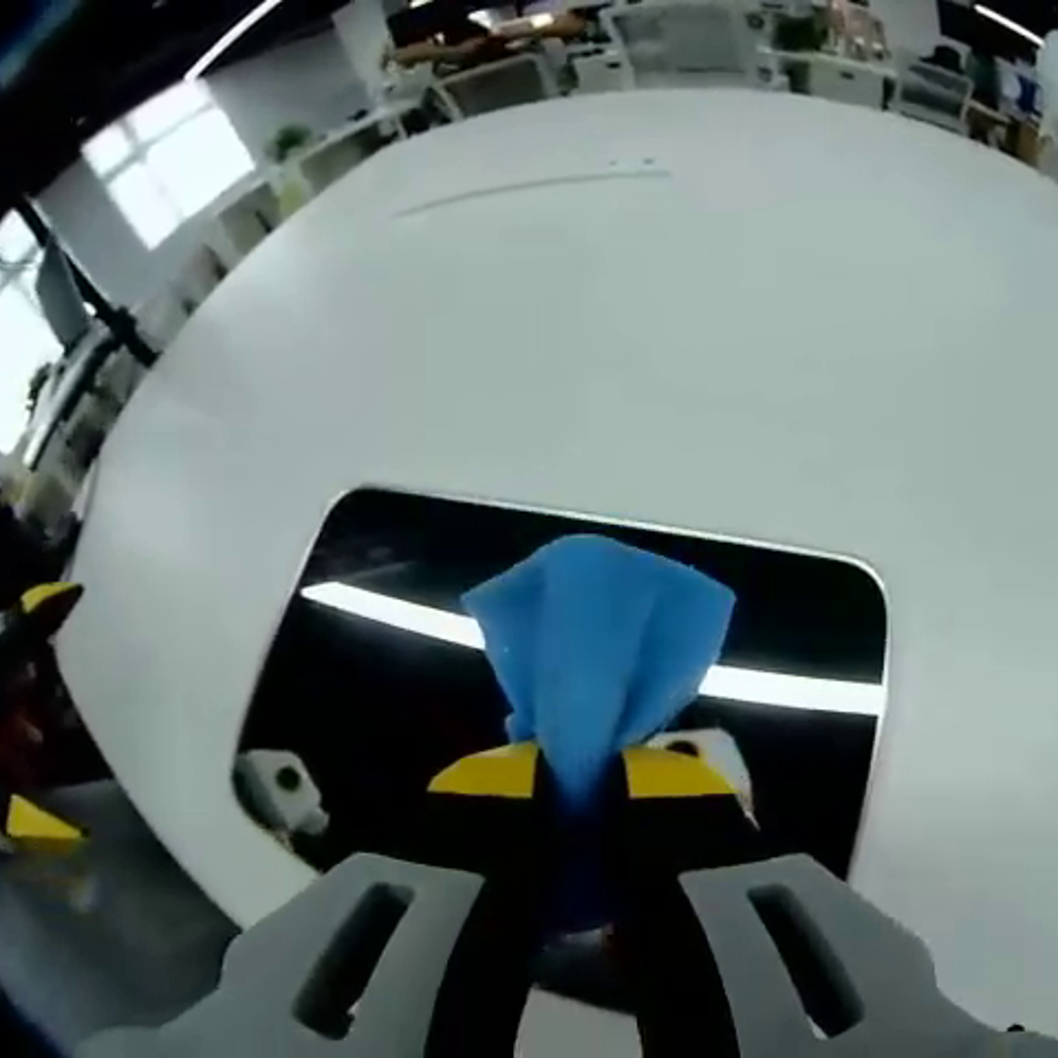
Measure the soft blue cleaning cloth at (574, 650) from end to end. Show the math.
Physical span ~ 5.7 cm
Endpoints: (509, 718), (663, 558)
Span in the image = sqrt((663 - 509)**2 + (718 - 558)**2) = 222 px
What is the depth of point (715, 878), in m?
0.054
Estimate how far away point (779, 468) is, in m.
0.160
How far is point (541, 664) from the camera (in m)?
0.108
